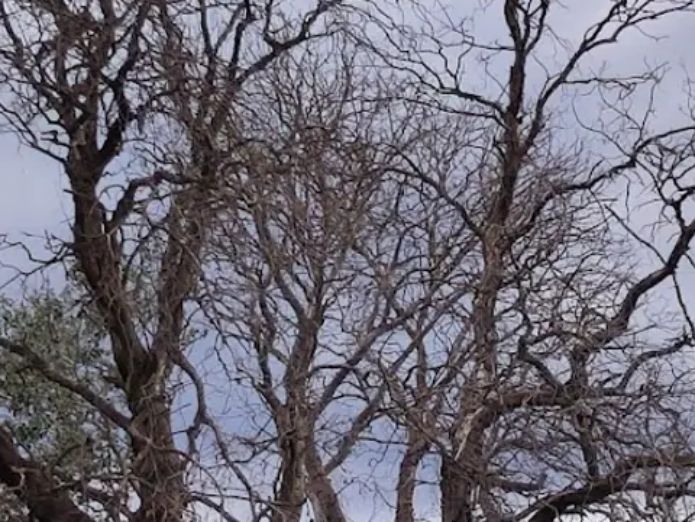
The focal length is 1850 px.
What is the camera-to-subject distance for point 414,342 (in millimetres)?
14085

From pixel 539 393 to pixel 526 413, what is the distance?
11.7 inches

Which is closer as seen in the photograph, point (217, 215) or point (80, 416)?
point (217, 215)

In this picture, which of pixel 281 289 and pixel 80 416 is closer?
pixel 281 289

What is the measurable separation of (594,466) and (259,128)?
12.6 ft

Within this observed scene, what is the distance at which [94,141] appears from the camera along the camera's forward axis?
15002 mm

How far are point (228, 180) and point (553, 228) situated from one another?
3401 millimetres

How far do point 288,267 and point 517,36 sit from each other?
4196 mm

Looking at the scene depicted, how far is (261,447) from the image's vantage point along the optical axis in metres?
13.4

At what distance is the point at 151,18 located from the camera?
48.4ft

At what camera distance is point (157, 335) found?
1476cm

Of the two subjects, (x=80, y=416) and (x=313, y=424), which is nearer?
(x=313, y=424)

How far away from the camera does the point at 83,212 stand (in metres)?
14.8

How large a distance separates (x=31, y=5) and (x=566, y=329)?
5041mm

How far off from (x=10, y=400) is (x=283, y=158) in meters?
5.54

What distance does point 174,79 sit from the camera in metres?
14.8

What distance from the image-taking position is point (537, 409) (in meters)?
14.4

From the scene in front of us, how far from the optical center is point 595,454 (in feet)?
45.7

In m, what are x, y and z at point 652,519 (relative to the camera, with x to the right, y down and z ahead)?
(2.13, 1.81, 13.05)

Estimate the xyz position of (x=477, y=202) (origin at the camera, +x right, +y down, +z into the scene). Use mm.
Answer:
(1135, -512, 16514)

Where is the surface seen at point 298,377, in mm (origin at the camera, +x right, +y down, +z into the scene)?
(-358, 861, 13678)
